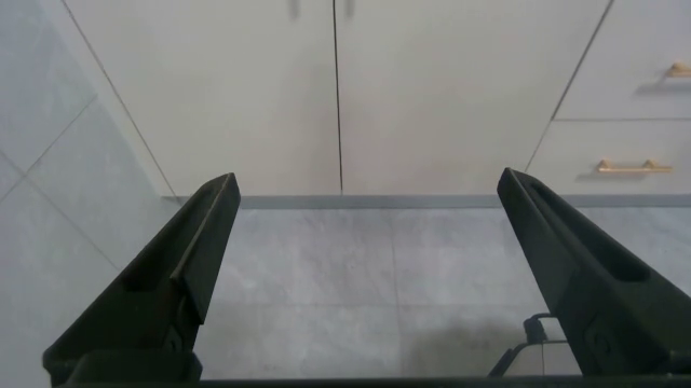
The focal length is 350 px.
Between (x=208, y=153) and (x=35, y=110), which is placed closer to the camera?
(x=35, y=110)

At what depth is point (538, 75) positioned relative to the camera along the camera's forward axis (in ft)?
2.020

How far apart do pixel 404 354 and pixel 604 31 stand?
0.688 metres

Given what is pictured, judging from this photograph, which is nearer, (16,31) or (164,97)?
(16,31)

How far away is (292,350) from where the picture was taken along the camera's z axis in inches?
29.51

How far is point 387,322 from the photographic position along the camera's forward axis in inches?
30.87

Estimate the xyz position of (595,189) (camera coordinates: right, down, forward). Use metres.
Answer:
(0.608, -0.022, 0.852)

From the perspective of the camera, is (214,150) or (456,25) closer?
(456,25)

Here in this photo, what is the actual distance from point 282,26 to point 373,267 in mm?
576

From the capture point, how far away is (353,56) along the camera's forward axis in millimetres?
589

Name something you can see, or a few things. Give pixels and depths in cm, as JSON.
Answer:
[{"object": "double doors", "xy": [432, 86], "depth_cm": 63.5}, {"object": "floor tiles", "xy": [324, 280], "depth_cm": 85.7}]

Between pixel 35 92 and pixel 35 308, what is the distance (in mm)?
326

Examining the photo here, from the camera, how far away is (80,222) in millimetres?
611

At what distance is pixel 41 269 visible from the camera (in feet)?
1.745

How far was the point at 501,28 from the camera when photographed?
553mm

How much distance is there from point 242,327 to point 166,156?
0.415 m

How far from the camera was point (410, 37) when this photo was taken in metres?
0.563

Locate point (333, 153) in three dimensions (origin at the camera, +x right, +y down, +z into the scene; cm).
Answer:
(-2.9, -9.7, 76.5)
